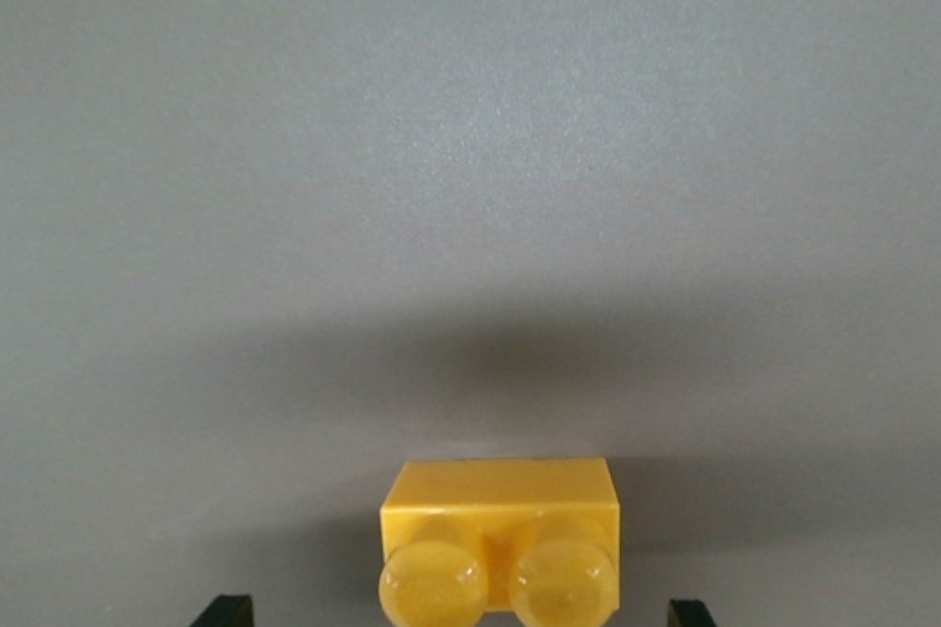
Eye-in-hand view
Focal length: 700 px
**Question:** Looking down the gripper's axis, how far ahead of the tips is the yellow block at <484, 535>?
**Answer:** About 22 millimeters, forward only.

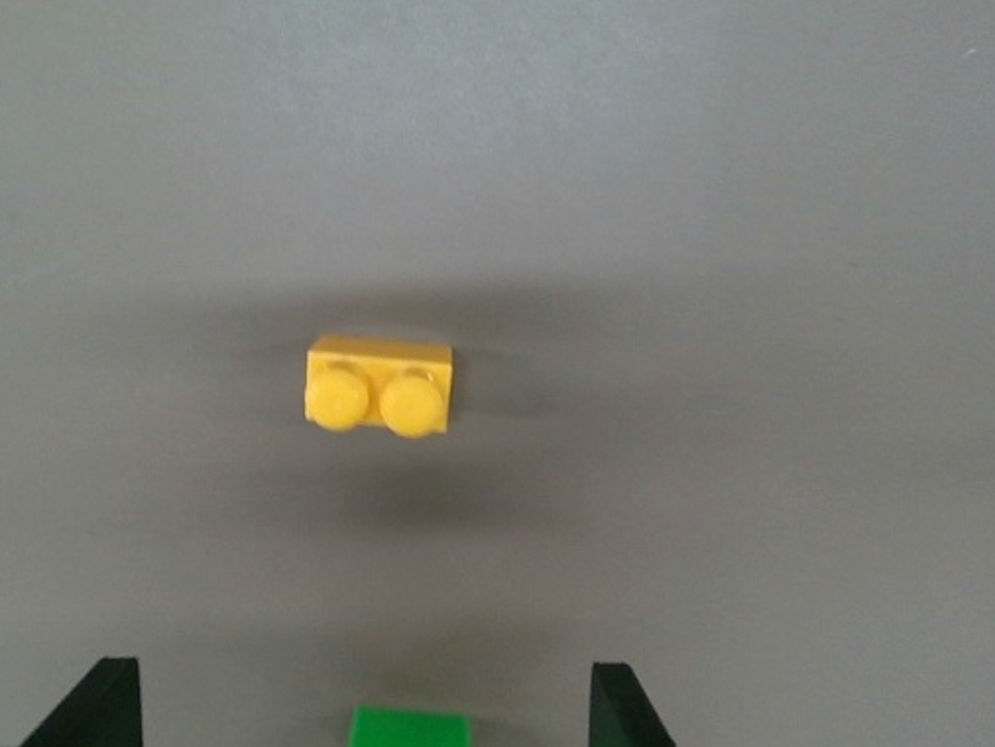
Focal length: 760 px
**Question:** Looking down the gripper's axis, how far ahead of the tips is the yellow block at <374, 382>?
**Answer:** About 169 millimeters, forward only.

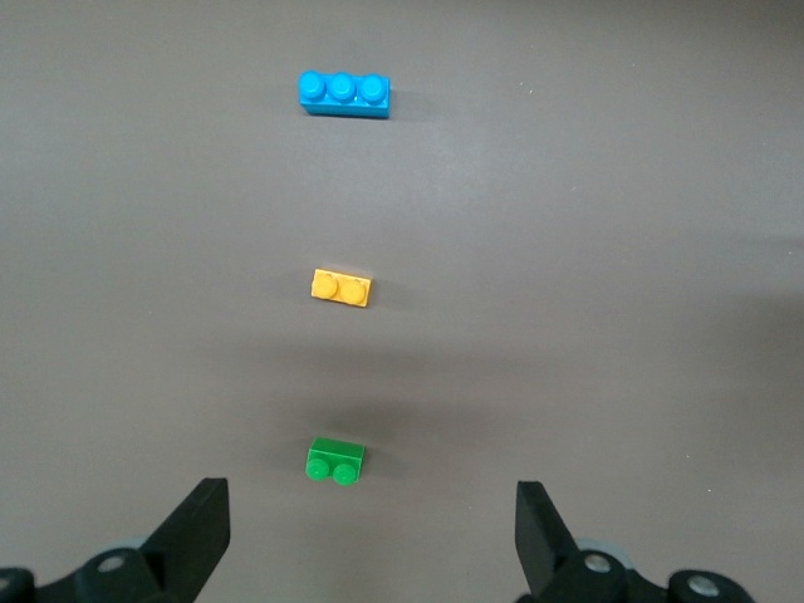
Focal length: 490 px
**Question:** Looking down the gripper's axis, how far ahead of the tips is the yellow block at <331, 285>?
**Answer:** About 373 millimeters, forward only.

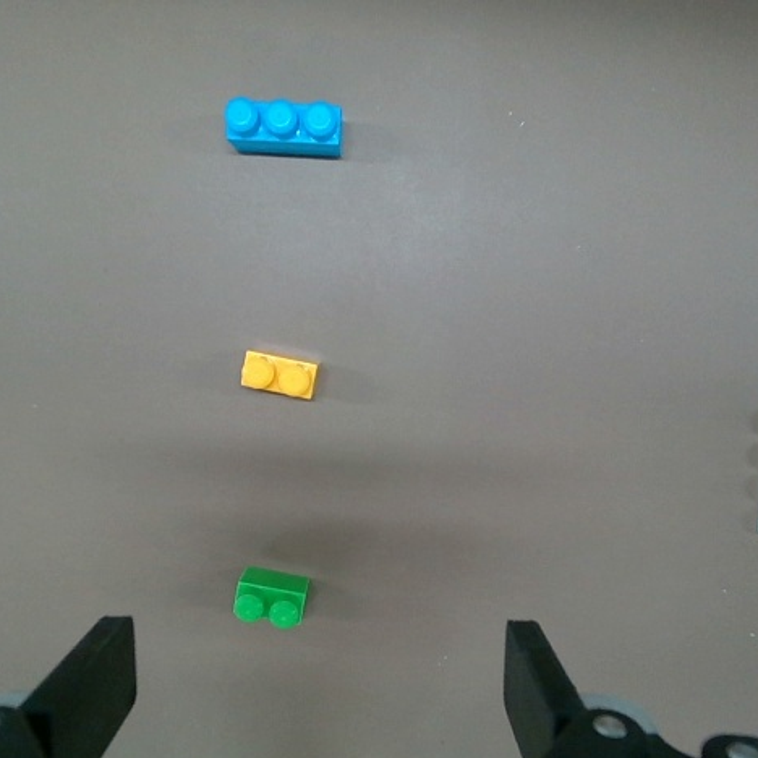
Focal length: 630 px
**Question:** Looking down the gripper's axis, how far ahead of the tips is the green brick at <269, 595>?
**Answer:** About 392 millimeters, forward only.

